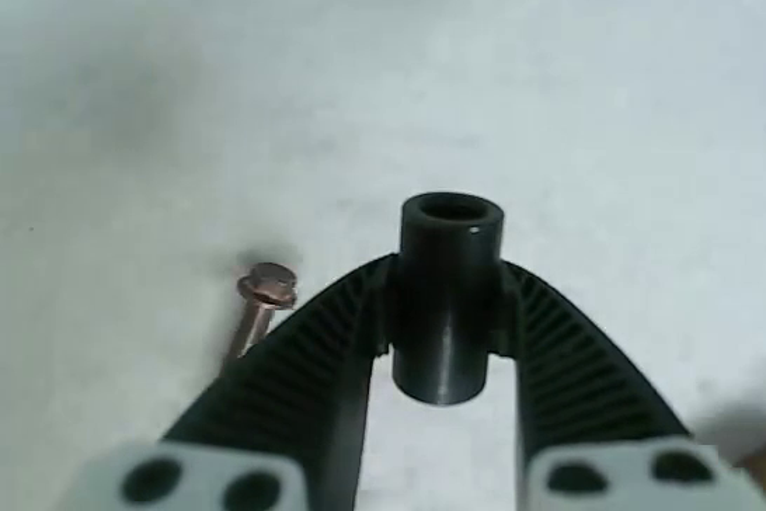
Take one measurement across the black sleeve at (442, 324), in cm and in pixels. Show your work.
True size ≈ 4.2 cm
Edges: (438, 405), (449, 193)
Size in pixels = sqrt((449 - 438)^2 + (405 - 193)^2) = 212 px
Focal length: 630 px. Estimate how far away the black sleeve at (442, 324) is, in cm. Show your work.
Depth = focal length * true size / size in pixels = 630 * 4.2 / 212 = 12.5 cm
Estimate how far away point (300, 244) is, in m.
0.226
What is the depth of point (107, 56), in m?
0.208
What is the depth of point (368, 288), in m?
0.119
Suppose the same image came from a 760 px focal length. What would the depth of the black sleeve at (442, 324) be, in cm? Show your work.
Depth = focal length * true size / size in pixels = 760 * 4.2 / 212 = 15.1 cm
